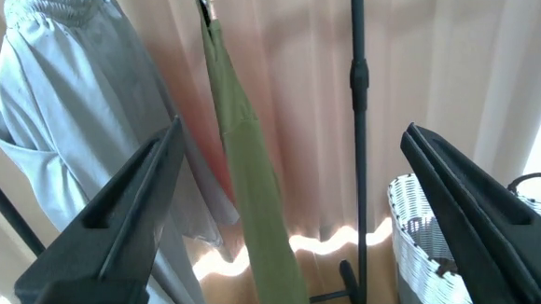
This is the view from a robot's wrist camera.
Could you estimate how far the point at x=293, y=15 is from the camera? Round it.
Approx. 0.72 meters
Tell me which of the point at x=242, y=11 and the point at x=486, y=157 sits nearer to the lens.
The point at x=242, y=11
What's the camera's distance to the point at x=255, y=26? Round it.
Approx. 0.73 meters
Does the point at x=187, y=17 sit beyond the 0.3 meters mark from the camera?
Yep
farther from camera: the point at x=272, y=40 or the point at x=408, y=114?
The point at x=408, y=114
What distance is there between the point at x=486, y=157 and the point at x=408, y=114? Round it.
Approx. 0.39 meters
